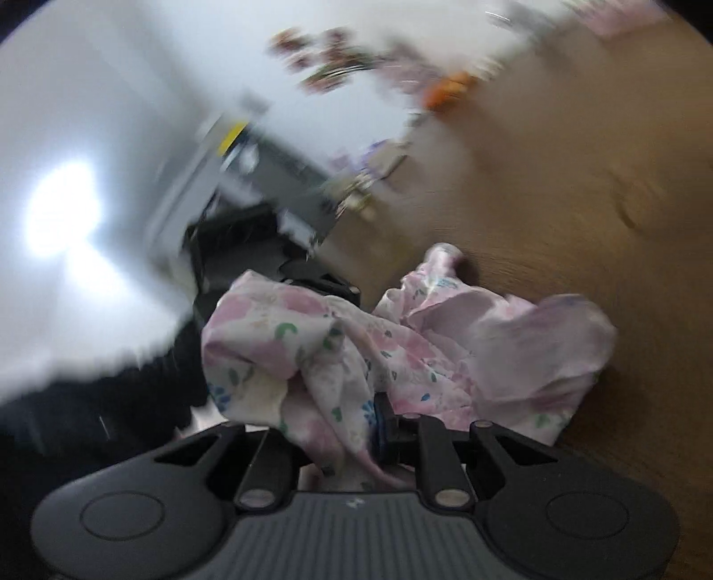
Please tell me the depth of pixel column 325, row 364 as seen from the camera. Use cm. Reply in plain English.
From the lens, pixel column 325, row 364 is about 9.0 centimetres away.

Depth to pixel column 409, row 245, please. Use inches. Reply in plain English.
In camera coordinates, pixel column 409, row 245 has a depth of 16.3 inches.

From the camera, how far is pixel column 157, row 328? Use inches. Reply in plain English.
The range from the camera to pixel column 157, row 328 is 101.0 inches.

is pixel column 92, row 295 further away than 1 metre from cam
yep

